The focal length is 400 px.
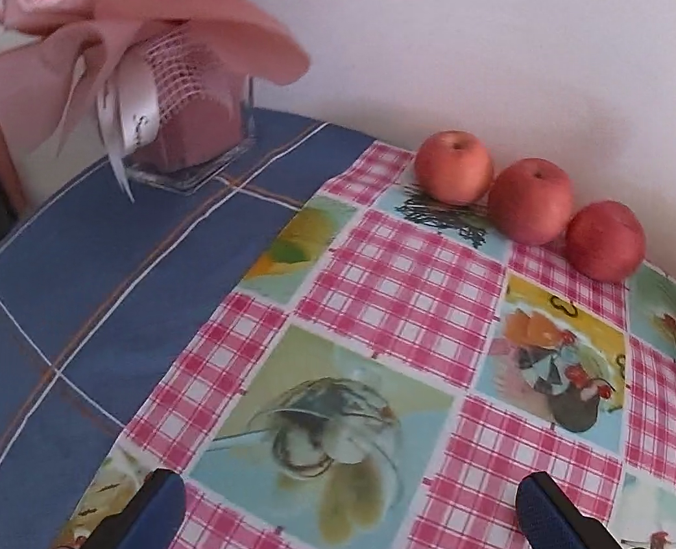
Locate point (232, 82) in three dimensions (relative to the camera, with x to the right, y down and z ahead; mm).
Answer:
(-96, -183, 334)

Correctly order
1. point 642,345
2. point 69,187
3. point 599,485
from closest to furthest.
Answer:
point 599,485 < point 642,345 < point 69,187

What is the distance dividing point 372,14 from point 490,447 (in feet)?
1.347

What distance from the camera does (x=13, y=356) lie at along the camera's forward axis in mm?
227

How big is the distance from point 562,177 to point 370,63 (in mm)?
231

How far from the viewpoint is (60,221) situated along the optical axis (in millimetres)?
332

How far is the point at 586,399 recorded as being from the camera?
22.3cm

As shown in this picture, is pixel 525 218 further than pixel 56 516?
Yes

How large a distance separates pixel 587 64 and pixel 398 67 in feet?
0.629

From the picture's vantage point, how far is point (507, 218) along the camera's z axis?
31.9 centimetres

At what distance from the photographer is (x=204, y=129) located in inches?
13.41

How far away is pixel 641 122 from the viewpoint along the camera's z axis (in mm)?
280

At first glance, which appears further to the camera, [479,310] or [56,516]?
[479,310]

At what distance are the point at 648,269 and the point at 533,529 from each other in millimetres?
382

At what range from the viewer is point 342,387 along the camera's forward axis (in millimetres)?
227

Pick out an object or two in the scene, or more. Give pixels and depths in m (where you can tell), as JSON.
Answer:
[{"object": "glass vase", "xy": [172, 113]}, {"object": "pink checked tablecloth", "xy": [406, 301], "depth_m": 0.269}]

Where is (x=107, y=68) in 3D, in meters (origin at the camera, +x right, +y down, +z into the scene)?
(-0.130, -0.127, 0.181)

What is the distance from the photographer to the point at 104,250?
302 mm
